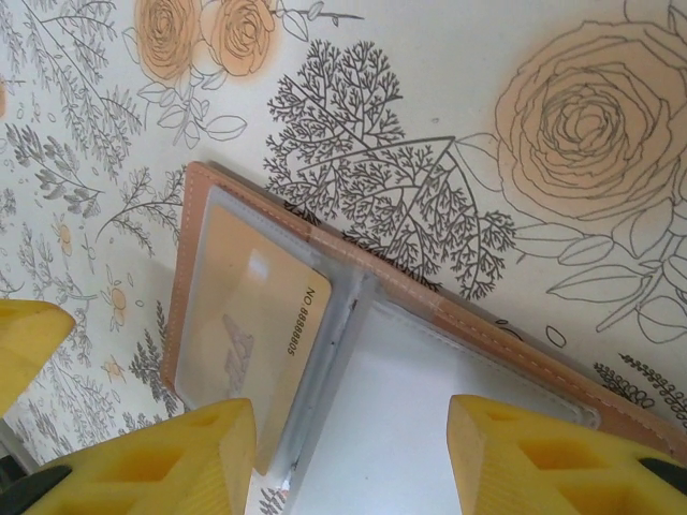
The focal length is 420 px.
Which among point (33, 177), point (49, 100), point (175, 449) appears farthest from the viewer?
point (33, 177)

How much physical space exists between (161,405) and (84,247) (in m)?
0.09

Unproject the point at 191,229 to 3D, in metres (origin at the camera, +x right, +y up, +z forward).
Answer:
(-0.059, 0.011, 0.159)

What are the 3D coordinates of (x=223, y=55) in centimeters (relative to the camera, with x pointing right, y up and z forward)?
(-4.1, 6.7, 13.9)

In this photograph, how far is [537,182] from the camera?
9.2cm

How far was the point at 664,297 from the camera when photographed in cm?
8.3

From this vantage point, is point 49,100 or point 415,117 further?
point 49,100

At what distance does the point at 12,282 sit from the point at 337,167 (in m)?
0.29

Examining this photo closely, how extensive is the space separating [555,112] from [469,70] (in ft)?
0.07

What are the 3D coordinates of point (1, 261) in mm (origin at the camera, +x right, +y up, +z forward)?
(-248, -3, 297)

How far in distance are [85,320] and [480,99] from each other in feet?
0.78

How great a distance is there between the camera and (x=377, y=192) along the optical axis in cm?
11.5

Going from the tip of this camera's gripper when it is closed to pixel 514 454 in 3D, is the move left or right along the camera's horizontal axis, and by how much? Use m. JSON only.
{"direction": "right", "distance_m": 0.025}

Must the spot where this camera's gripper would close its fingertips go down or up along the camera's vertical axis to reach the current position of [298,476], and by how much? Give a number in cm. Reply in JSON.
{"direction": "down", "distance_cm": 4.6}

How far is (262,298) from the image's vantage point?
135 millimetres

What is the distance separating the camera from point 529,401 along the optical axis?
0.319 ft

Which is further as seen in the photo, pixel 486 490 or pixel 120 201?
pixel 120 201

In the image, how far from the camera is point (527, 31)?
8.8cm

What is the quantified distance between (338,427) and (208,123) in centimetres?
11.4

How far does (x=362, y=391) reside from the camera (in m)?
0.13

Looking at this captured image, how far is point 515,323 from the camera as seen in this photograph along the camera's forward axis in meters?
0.10

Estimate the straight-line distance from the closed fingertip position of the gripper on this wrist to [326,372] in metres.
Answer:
0.04

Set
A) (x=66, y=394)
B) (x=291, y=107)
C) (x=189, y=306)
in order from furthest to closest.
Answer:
(x=66, y=394) > (x=189, y=306) > (x=291, y=107)

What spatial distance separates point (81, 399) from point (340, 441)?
0.21 metres

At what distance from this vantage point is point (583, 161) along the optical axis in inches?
3.41

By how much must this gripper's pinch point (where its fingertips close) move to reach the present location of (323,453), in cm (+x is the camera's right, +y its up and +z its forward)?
(-0.9, -3.1, 4.9)

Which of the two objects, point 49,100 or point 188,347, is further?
point 49,100
